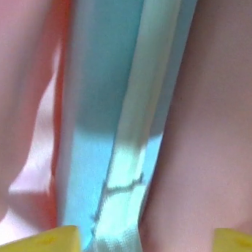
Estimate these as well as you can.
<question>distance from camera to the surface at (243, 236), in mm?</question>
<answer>79 mm</answer>
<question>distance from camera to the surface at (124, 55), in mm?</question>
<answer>77 mm</answer>
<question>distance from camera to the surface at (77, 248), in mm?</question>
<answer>92 mm</answer>
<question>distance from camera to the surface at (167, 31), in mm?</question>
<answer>74 mm</answer>
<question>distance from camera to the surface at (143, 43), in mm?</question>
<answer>75 mm</answer>
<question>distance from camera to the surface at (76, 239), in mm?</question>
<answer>89 mm</answer>
